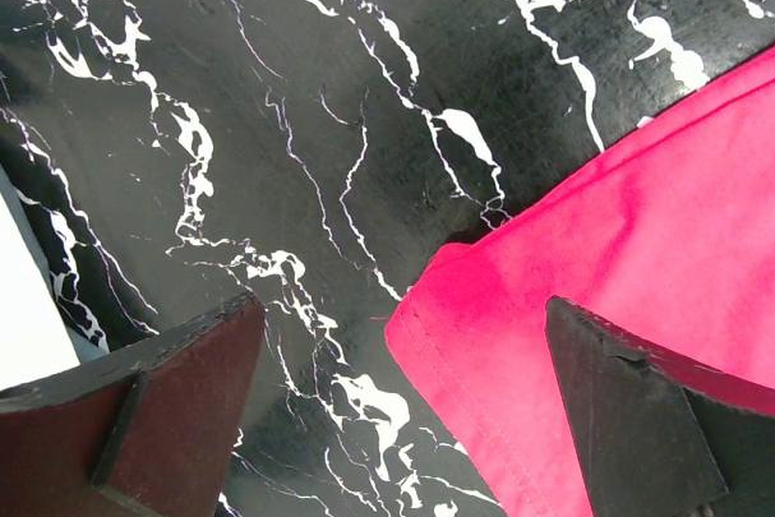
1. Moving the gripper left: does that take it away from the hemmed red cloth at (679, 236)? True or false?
True.
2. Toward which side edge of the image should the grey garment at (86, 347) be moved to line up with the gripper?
Right.
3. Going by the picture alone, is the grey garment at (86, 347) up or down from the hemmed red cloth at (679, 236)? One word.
Down.
